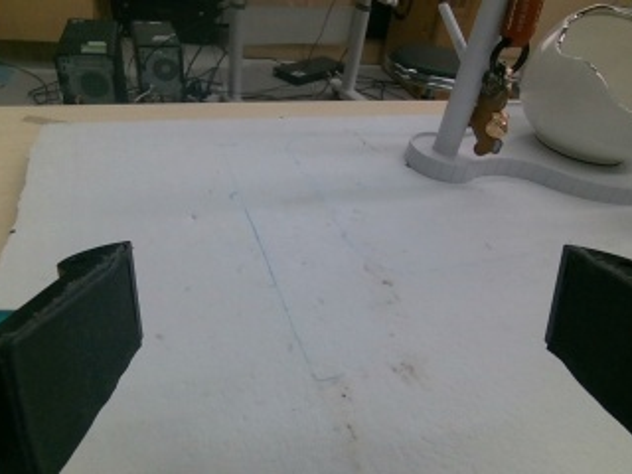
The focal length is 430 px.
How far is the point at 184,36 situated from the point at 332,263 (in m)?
2.639

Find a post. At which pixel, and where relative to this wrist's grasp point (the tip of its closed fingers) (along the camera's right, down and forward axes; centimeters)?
(474, 68), offset (10.5, -12.5, 18.8)

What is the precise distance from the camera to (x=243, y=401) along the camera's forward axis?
0.172 metres

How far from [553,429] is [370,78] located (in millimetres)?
2467

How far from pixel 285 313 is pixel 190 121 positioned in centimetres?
21.8

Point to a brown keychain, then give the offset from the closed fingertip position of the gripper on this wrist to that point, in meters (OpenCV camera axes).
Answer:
[488,109], offset (0.120, -0.100, 0.203)

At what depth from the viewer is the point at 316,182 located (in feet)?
1.013

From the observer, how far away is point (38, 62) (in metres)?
2.042

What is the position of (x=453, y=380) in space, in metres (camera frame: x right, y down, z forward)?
(0.062, 0.065, 0.196)

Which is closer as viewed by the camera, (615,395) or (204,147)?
(615,395)

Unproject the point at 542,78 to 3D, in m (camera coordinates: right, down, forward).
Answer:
(0.183, -0.129, 0.351)

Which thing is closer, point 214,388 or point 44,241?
point 214,388

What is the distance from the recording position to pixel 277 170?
0.314m

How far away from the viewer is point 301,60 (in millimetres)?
2363

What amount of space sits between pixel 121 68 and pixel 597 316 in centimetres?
159.9

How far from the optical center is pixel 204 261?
9.11 inches

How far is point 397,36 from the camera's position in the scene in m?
2.414

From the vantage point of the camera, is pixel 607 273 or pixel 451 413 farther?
pixel 451 413

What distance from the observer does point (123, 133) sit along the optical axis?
1.075 feet
